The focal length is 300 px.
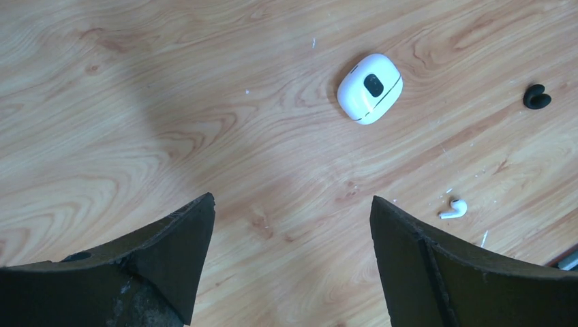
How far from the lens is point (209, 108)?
0.22m

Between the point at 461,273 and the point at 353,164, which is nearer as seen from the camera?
the point at 461,273

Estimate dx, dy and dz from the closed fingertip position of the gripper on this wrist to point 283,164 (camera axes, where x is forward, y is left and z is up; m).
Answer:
(0.104, 0.008, 0.019)

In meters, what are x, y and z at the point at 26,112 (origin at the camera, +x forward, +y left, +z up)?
(0.187, 0.172, 0.035)

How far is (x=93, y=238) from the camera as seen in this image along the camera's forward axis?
22.4 cm

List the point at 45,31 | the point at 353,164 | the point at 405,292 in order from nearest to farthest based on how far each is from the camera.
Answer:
1. the point at 405,292
2. the point at 45,31
3. the point at 353,164

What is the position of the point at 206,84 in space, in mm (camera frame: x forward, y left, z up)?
(215, 64, 60)

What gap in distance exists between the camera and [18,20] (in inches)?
6.81

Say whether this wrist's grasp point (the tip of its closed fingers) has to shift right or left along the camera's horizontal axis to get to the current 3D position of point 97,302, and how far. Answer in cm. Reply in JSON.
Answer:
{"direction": "left", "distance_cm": 4.0}

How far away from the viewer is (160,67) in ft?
0.67

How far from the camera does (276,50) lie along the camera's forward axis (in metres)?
0.22

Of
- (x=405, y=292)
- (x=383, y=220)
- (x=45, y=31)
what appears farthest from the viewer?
(x=45, y=31)

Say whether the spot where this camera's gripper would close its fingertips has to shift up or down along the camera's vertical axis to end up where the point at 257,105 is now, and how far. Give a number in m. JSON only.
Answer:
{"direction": "up", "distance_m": 0.065}

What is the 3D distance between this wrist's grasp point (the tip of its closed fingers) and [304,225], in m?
0.14

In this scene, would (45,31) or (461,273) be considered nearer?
(461,273)

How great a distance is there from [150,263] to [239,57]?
0.17m

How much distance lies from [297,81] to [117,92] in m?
0.13

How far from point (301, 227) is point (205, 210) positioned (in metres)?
0.16

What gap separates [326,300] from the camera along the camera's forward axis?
1.045 feet

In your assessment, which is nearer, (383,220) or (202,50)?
(383,220)

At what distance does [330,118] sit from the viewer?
0.831 ft

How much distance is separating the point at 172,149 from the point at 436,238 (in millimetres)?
191

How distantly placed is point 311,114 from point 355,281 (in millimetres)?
194

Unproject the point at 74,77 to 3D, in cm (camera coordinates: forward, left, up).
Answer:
(18.9, 14.3, 5.8)

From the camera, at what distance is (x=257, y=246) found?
27.1cm

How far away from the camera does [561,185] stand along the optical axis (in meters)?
0.38

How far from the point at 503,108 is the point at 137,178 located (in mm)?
360
